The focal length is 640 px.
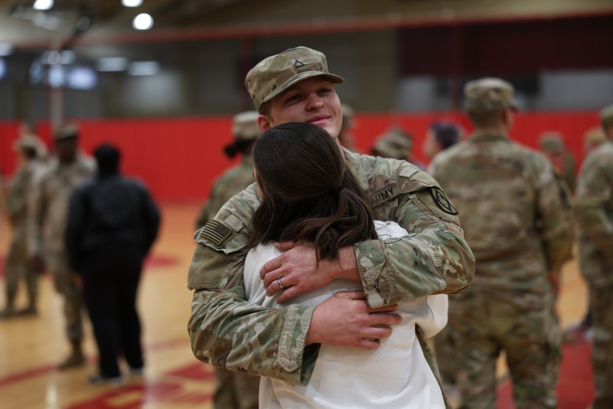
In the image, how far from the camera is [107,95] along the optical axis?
53.0 ft

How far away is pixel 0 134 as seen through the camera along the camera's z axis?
1584 cm

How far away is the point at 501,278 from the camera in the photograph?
2.81m

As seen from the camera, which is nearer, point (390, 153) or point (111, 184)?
point (390, 153)

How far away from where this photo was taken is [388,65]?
565 inches

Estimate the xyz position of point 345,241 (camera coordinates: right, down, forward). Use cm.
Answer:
(8, 8, 132)

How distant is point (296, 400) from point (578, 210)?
9.25 feet

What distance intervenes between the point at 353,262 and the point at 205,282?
352 millimetres

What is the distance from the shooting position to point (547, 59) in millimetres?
13062

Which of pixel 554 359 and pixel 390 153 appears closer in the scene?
pixel 554 359

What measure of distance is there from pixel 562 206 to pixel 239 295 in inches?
74.1

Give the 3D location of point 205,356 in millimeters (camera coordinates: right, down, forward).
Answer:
(-220, 332, 1393)

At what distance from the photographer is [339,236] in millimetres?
1332

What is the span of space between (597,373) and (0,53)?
51.5 ft

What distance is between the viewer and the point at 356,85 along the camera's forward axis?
14.8 m

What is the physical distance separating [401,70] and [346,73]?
1.37m

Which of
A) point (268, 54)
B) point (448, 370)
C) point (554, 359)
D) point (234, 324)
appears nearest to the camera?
point (234, 324)

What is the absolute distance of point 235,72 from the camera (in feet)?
49.9

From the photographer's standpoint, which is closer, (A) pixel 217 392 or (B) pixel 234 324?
(B) pixel 234 324

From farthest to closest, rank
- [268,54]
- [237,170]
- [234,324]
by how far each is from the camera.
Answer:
[268,54], [237,170], [234,324]

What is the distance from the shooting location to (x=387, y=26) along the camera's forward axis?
549 inches

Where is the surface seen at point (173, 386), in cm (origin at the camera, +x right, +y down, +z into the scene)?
(-88, 121, 423)

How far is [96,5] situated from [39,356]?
4156 mm
